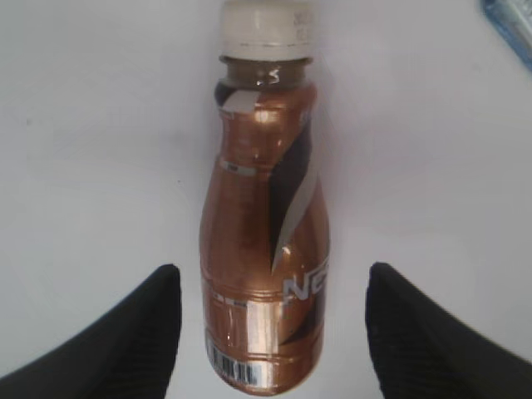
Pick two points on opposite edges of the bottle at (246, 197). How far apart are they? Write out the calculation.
Actual span ~ 4.7 cm
Endpoints: (206, 197), (322, 197)
Span in pixels = 322 - 206 = 116 px
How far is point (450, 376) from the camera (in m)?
0.070
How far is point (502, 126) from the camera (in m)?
0.175
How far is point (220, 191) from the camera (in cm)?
15.6
